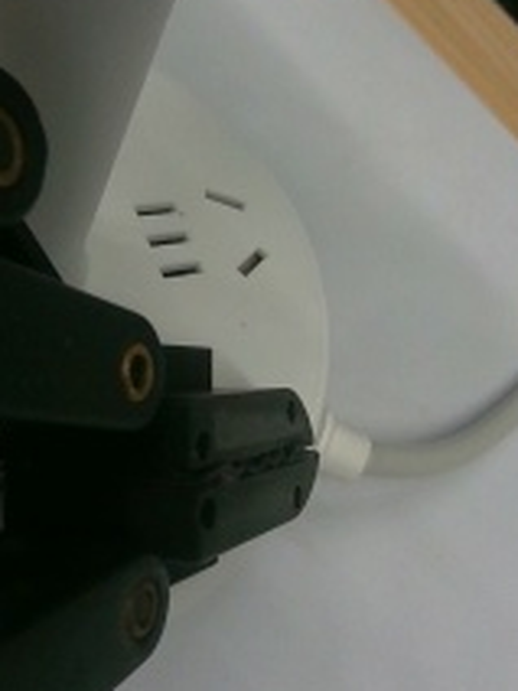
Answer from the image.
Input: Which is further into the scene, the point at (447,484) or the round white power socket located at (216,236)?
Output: point at (447,484)
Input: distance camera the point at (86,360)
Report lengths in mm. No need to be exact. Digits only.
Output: 65
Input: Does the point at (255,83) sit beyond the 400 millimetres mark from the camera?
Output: nope
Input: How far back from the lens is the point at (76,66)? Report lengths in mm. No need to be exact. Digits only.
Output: 69
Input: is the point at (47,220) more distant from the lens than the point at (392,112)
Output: nope
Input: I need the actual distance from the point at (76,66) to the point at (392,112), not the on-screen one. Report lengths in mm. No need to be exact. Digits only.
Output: 173
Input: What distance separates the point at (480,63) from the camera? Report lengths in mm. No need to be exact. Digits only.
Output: 272
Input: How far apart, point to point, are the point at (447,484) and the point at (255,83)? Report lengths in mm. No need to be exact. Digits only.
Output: 123
